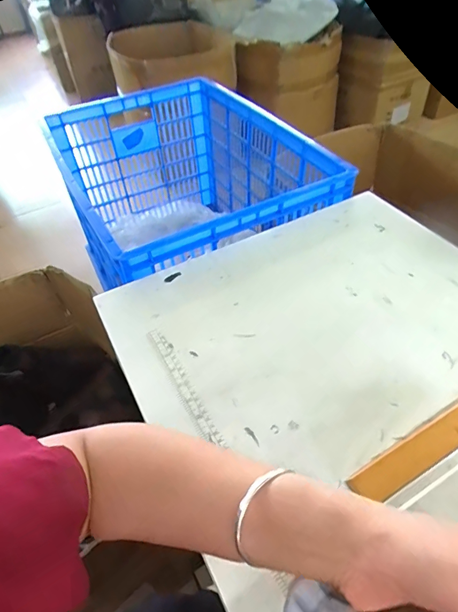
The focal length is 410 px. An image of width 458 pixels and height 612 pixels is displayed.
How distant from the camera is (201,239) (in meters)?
0.697

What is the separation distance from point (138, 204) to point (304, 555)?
1.242 meters

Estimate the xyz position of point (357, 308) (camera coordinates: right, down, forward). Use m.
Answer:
(0.184, 0.003, 0.582)

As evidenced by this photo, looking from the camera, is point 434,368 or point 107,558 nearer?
point 434,368

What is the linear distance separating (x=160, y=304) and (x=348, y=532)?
448 millimetres

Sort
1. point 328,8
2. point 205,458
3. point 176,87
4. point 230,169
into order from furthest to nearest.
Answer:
point 328,8 > point 230,169 > point 176,87 > point 205,458

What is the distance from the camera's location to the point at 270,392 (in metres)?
0.499

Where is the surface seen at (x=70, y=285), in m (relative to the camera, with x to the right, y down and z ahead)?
(-0.409, -0.053, 1.050)

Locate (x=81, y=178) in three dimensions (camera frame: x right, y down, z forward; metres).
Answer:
(-0.431, -0.372, 1.188)

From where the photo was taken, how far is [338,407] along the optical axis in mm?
478

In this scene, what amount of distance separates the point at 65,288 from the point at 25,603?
917 millimetres

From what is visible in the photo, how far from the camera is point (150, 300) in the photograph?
627mm

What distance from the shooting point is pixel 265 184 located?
1044mm

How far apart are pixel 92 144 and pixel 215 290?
777 millimetres

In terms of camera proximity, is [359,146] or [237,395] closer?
[237,395]

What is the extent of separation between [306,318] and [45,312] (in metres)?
0.776

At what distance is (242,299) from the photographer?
0.610 meters

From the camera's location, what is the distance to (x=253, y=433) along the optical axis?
0.466 meters

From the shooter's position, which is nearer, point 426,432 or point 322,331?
point 426,432

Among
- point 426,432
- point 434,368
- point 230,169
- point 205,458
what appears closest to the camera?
point 205,458

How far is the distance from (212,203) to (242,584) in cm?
123.4

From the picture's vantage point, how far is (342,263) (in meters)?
0.646

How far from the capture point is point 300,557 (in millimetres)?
247
